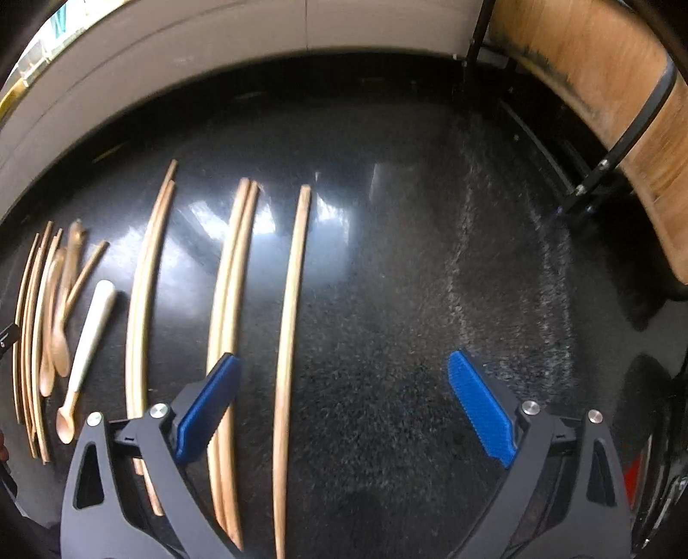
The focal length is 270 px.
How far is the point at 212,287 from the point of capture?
0.473 feet

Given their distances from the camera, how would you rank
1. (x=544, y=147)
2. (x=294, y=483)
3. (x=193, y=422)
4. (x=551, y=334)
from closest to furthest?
(x=193, y=422), (x=294, y=483), (x=551, y=334), (x=544, y=147)

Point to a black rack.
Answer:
(624, 146)

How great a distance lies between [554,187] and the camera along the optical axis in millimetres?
185

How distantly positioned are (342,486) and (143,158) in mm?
321

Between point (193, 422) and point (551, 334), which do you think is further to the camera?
point (551, 334)

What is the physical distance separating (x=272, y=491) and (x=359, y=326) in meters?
0.106

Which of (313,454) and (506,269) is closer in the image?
(313,454)

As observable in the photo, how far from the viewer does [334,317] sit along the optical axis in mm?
141

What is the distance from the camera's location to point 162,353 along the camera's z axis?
127 mm

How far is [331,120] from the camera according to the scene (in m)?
0.205

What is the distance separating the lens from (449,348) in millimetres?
137

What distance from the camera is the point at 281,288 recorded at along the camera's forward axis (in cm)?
14.6

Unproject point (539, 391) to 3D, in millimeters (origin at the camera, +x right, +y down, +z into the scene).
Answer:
(126, 71, 127)

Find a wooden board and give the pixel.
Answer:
(611,82)

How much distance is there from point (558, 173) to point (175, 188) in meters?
0.330

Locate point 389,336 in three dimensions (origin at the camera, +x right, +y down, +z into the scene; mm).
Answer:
(24, 29, 139)

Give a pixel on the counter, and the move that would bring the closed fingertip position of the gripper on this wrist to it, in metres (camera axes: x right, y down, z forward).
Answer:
(409,280), offset (0.036, -0.038, 0.022)

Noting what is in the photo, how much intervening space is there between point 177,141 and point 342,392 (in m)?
0.265

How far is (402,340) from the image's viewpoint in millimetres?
138
